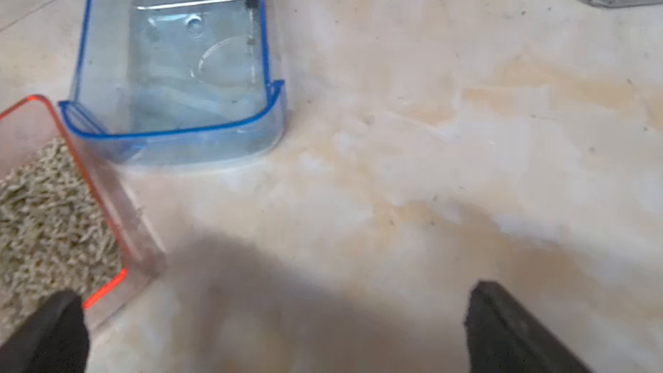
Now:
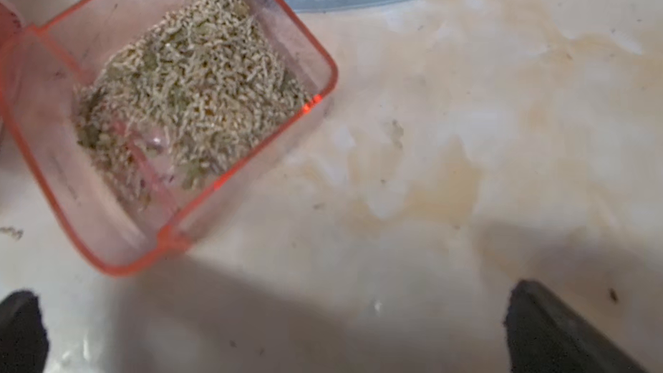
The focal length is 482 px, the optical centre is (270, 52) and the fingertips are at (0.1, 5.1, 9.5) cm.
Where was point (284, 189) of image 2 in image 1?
[107, 356]
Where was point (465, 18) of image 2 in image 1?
[299, 179]
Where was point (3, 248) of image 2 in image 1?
out of view
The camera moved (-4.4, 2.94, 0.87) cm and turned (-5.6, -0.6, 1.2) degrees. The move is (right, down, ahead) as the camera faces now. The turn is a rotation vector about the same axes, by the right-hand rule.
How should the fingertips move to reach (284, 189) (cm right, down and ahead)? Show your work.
Same point in image 1: (107, 356)
Lens distortion: small
Without the rotation = (107, 356) rotated by (5.6, 0.6, -1.2) degrees = (127, 296)
Shift in x = 127 - 284 = -157 px
Pixels from centre = 127 - 270 = -143 px
Depth = (focal length * move right - pixels from centre * move ahead) / shift = (482 * (-4.4) - (-143) * 0.87) / (-157) = (-2120.8 - (-124.41)) / (-157) = -1996.39 / (-157) = 12.7 cm
Right of the camera ≈ 0.4 cm
Down from the camera ≈ 3.4 cm
Offset = (right, down, depth) - fingertips = (0.4, 3.4, 12.7) - (0.1, 5.1, 9.5) = (0.3, -1.7, 3.2) cm
If I closed now, would that point be between the fingertips? no
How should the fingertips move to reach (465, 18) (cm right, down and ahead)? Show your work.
Same point in image 1: (299, 179)
Lens distortion: small
Without the rotation = (299, 179) rotated by (5.6, 0.6, -1.2) degrees = (306, 129)
Shift in x = 306 - 465 = -159 px
Pixels from centre = 306 - 270 = 36 px
Depth = (focal length * move right - pixels from centre * move ahead) / shift = (482 * (-4.4) - 36 * 0.87) / (-159) = (-2120.8 - 31.32) / (-159) = -2152.12 / (-159) = 13.5 cm
Right of the camera = (x - centre x) * depth / focal length = (465 - 270) * 13.5 / 482 = 5.5 cm
Down from the camera = (y - centre y) * depth / focal length = (18 - 52) * 13.5 / 482 = -1.0 cm
Offset = (right, down, depth) - fingertips = (5.5, -1.0, 13.5) - (0.1, 5.1, 9.5) = (5.4, -6.1, 4.0) cm
If I closed now, would that point be between the fingertips? no
